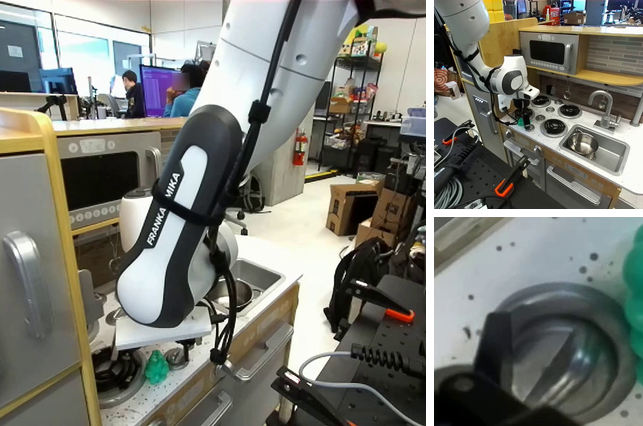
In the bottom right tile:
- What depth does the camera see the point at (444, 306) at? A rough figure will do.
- approx. 173 millimeters
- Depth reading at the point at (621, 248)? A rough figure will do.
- approx. 158 millimeters
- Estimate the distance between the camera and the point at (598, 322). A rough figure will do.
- approx. 163 millimeters
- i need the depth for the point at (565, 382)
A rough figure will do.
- approx. 165 millimeters
